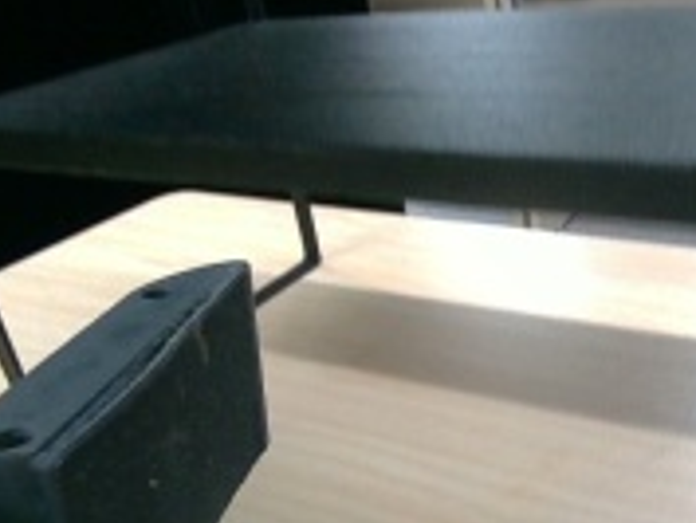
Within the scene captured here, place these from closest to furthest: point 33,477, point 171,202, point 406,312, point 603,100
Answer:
point 33,477, point 603,100, point 406,312, point 171,202

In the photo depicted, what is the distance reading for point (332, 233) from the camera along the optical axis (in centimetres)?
63.5

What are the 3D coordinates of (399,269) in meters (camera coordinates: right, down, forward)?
(0.035, 0.005, 0.561)

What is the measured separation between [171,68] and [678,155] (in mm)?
261

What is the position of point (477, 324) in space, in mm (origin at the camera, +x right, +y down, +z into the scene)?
(74, 35, 479)

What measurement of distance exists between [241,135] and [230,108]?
0.04 meters

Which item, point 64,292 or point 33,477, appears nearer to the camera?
point 33,477

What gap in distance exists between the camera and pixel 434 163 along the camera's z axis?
0.675ft

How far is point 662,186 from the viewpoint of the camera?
16.9 centimetres

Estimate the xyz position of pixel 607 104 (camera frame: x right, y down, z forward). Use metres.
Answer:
(0.068, -0.041, 0.215)

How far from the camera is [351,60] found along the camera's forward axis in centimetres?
33.2

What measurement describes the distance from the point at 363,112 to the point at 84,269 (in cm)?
45.6

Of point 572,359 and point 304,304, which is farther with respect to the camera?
point 304,304

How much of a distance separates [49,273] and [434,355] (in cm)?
33.4

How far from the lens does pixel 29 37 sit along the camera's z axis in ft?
4.41

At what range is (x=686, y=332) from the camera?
1.397 ft

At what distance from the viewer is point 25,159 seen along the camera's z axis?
1.051 ft

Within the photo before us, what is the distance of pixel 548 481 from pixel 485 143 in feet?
0.65

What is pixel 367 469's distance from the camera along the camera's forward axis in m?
0.39

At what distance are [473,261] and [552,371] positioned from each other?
143 millimetres

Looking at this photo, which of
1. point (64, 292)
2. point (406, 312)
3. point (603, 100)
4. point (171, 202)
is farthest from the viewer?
point (171, 202)

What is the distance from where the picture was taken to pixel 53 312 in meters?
0.60

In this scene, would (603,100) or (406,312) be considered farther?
(406,312)
